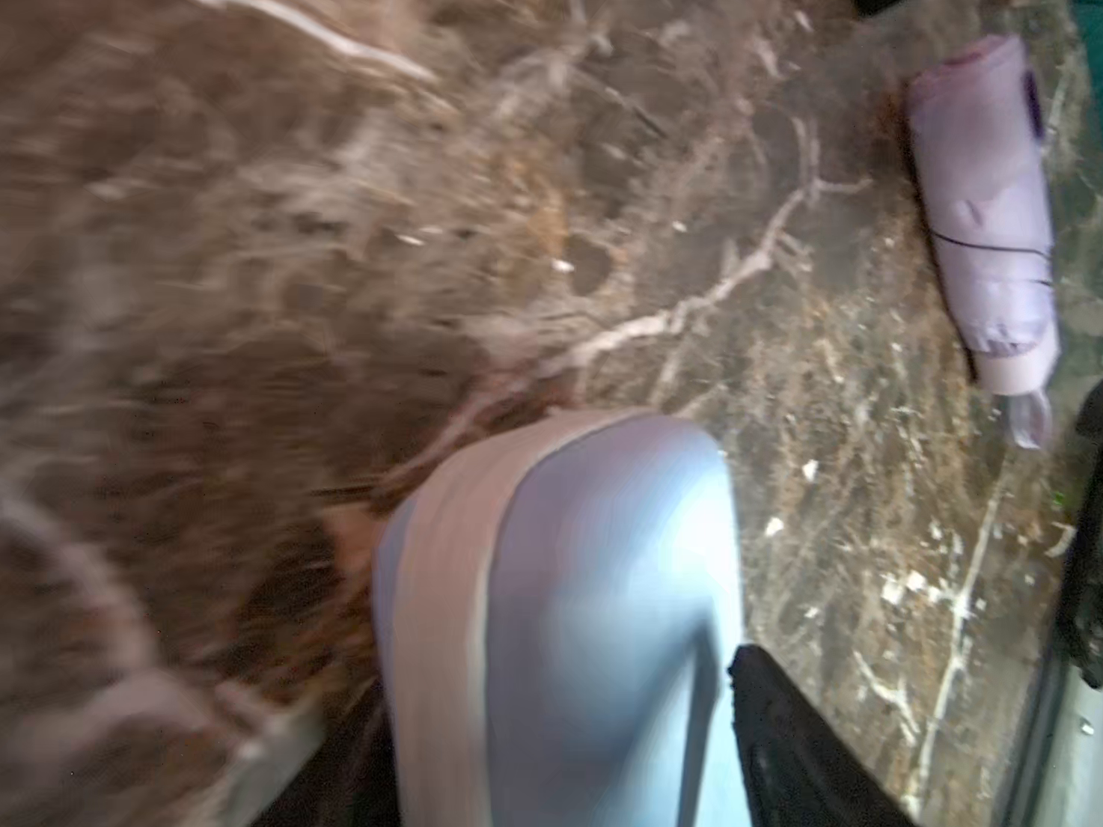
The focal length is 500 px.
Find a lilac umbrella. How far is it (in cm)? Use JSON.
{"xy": [979, 212], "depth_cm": 22.9}
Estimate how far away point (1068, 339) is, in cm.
36.6
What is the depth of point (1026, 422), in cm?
31.1
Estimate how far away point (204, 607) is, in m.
0.094
